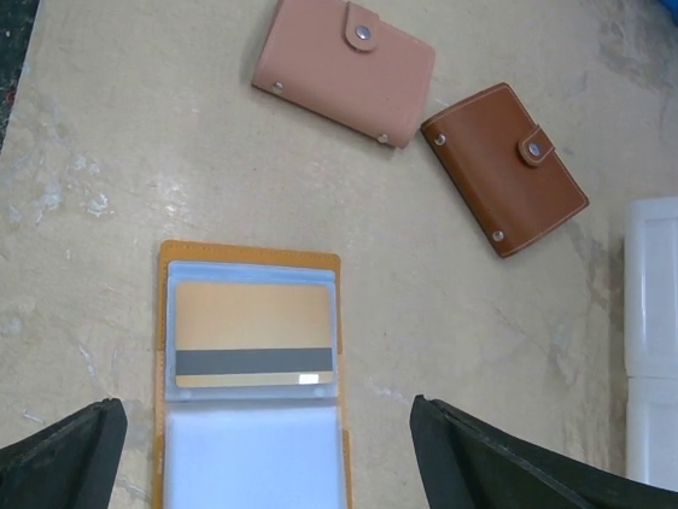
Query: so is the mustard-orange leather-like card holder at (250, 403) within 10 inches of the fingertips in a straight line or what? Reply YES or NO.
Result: YES.
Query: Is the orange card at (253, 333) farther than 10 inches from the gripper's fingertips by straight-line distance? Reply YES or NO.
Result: NO.
